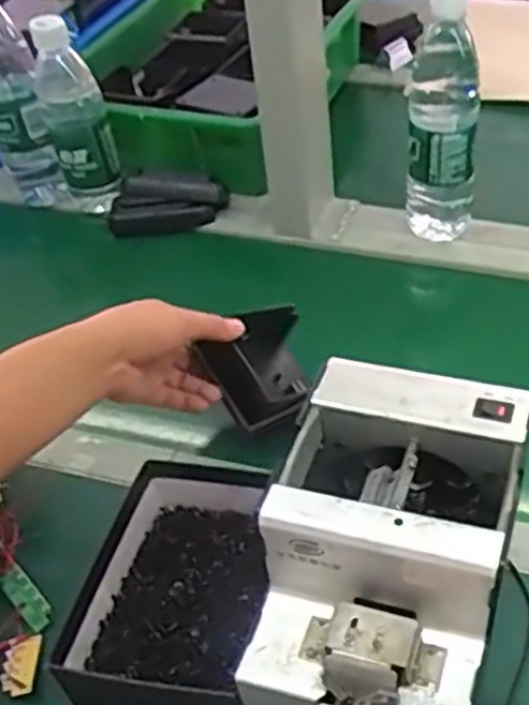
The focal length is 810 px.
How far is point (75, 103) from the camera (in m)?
0.772
